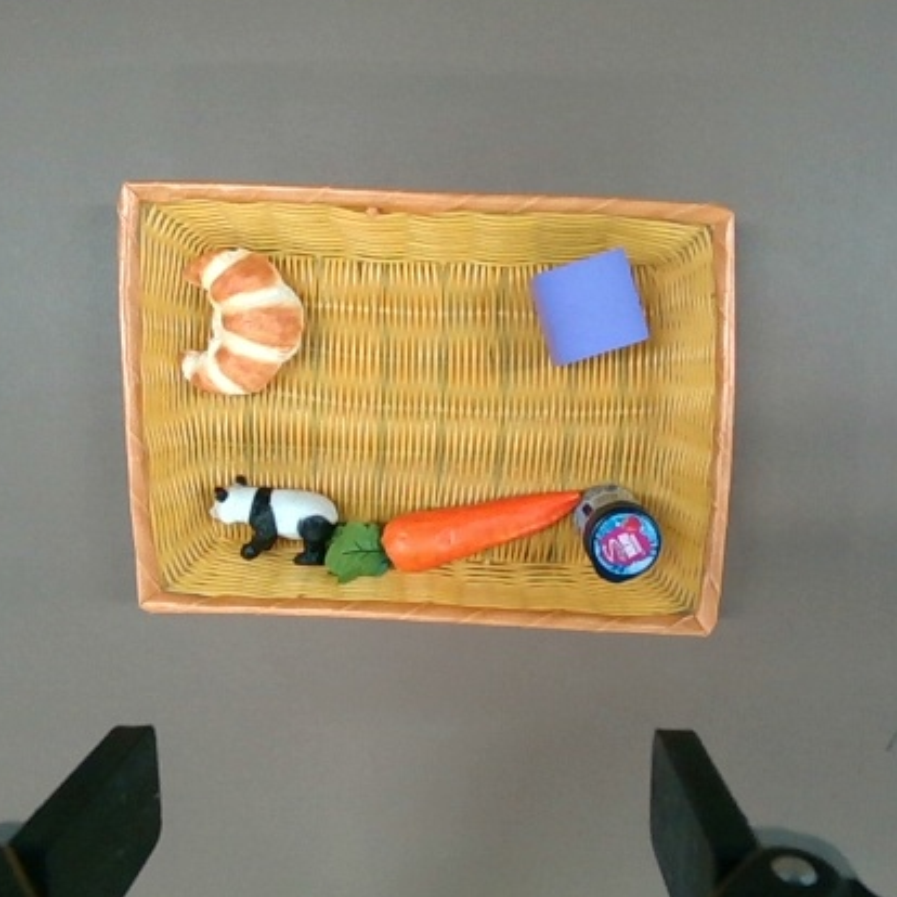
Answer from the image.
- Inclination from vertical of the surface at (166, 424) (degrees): 23 deg
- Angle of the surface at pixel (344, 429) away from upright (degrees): 89 deg
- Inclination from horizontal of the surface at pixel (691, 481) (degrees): 66 deg
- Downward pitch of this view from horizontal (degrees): 83 deg
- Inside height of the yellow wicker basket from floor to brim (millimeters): 65 mm
